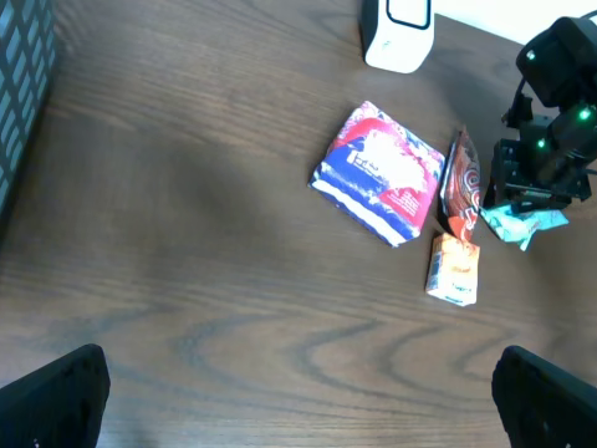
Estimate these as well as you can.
Which vertical line of a 3x3 composition grid lies closer to the white barcode scanner: right or left?
Answer: right
In top-left-origin pixel coordinates, would checking whether the y of the white barcode scanner exceeds the y of the purple-and-red packet located at (x=378, y=169) return true?
Answer: no
Which vertical rule-of-thirds line is the white barcode scanner farther from: left or right?
Answer: left
